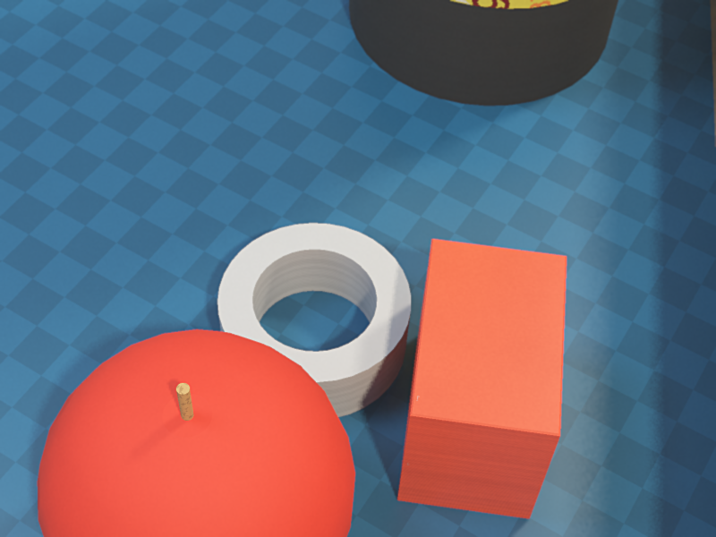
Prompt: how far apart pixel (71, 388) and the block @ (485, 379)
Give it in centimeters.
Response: 11.2cm.

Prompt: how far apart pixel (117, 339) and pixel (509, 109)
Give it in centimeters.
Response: 14.3cm.

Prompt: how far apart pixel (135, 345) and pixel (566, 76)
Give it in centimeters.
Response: 18.1cm.

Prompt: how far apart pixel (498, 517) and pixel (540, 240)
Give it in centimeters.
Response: 8.8cm.

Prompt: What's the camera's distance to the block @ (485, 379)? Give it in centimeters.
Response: 25.8cm.

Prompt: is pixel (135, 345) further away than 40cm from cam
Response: Nope.

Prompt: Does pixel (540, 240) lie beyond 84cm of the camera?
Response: Nope.

